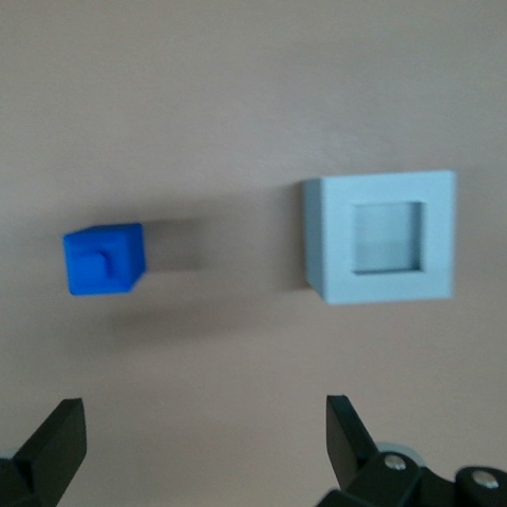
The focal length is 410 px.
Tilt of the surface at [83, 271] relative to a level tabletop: 3°
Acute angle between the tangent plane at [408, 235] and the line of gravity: 83°
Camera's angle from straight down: 9°
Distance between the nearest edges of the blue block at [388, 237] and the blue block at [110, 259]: 13.4 centimetres
